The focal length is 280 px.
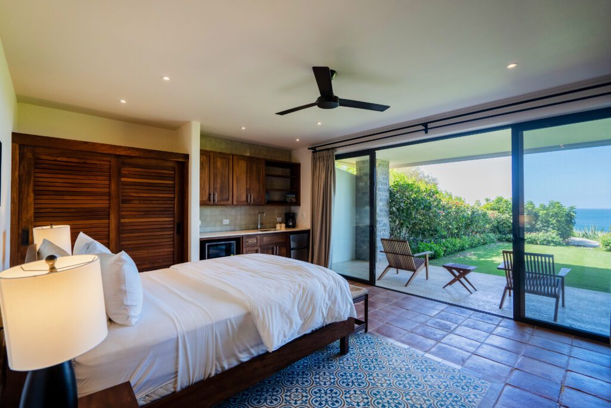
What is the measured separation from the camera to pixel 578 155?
119 inches

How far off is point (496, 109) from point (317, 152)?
303 centimetres

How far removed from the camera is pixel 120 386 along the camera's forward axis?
128 cm

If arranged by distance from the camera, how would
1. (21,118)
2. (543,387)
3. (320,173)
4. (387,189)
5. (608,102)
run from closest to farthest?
1. (543,387)
2. (608,102)
3. (21,118)
4. (320,173)
5. (387,189)

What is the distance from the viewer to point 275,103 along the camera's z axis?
3.46 metres

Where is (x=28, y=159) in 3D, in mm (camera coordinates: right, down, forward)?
(-3136, -501, 3209)

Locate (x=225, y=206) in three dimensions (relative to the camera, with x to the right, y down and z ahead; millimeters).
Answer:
(-1489, 55, 5250)

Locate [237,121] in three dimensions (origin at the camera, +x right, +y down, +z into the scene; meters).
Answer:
(-1.02, -1.23, 4.23)

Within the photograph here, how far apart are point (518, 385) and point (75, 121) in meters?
5.64

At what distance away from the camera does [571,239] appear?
306 cm

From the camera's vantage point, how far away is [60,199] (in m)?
3.39

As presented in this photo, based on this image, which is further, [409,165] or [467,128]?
[409,165]

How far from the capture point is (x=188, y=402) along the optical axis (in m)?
1.58

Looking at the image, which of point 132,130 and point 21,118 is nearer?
point 21,118

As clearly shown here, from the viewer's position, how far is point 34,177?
10.6 ft

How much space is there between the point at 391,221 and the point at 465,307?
3578 mm

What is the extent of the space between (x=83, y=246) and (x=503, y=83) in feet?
13.1

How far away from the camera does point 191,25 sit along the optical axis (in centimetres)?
200

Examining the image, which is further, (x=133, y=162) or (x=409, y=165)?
(x=409, y=165)

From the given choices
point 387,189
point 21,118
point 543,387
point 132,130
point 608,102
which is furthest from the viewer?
point 387,189

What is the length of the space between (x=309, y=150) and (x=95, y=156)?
11.9 ft

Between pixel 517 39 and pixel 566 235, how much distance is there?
2.24 meters

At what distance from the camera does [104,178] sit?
3.71 meters
